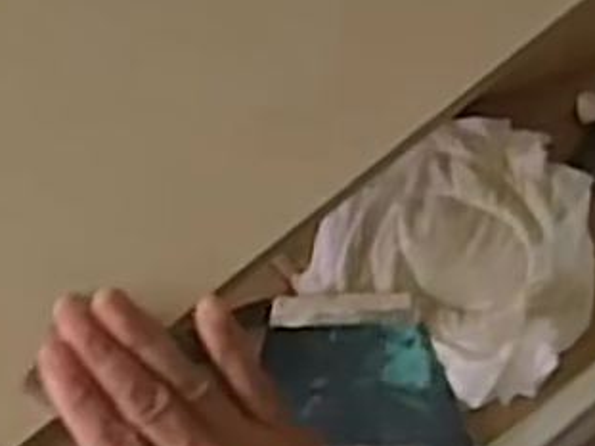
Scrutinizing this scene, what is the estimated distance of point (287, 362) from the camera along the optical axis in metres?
0.770

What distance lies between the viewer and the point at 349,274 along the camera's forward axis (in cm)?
79.2

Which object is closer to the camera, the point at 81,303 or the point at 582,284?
the point at 81,303

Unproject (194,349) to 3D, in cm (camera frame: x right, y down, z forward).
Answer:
(-4.3, 5.2, 55.0)

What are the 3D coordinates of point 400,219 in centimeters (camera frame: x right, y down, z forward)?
(6.2, -0.2, 80.7)

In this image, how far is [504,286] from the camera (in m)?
0.781

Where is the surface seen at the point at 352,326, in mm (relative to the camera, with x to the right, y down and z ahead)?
(32, 60, 777)

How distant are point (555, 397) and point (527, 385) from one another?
20 mm

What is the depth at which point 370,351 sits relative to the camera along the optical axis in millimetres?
774

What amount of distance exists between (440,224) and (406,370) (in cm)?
9.3

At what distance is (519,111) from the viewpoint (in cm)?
82.4

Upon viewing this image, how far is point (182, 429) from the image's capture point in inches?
20.82

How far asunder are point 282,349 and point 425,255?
0.103 metres

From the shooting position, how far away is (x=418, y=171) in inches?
32.27

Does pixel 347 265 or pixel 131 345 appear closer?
pixel 131 345

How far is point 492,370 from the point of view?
0.762 meters

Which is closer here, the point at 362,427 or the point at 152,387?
the point at 152,387

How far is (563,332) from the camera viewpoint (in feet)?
2.527

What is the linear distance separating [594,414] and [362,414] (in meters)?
0.133

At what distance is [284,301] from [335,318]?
3.2cm

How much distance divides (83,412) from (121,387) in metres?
0.018
